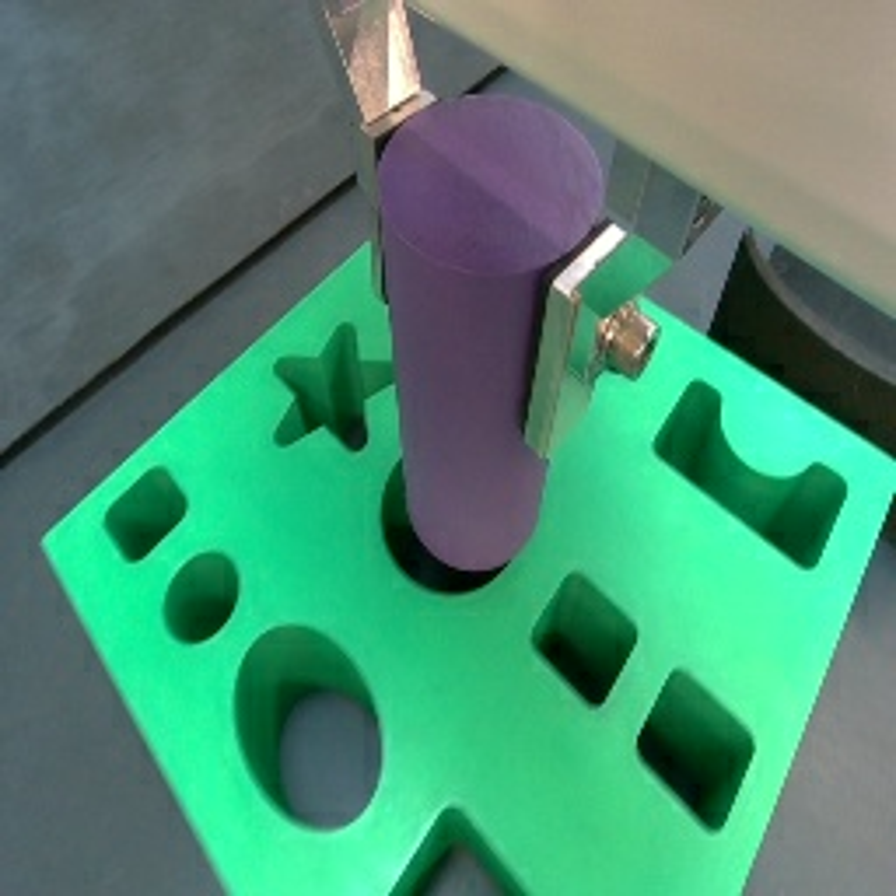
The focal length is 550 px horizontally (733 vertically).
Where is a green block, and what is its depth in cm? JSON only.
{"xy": [628, 708], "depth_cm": 16.5}
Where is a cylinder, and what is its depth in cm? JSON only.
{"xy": [484, 201], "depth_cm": 11.7}
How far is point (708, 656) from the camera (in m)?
0.171
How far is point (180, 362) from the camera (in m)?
0.312
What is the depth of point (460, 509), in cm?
15.9
